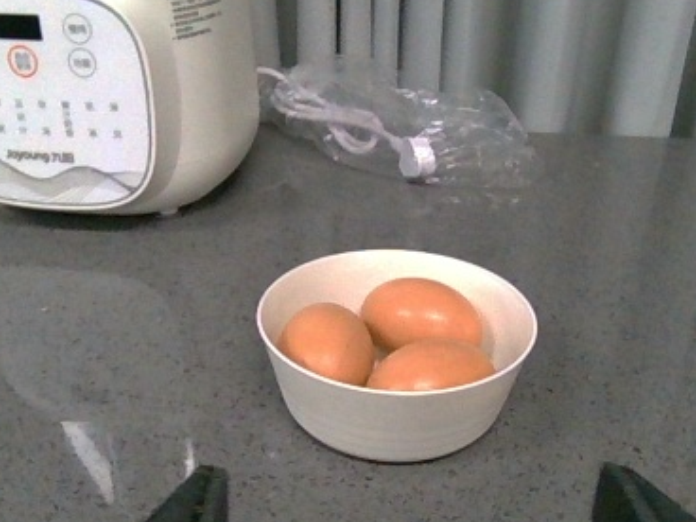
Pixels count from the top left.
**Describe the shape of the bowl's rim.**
round

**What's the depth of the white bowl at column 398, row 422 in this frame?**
Approximately 283mm.

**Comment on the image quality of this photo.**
slightly soft and grainy, but clear enough

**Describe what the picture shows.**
A white bowl holding three brown eggs sits on a speckled grey countertop, with a white Joyoung kitchen appliance and a clear plastic bottle behind it.

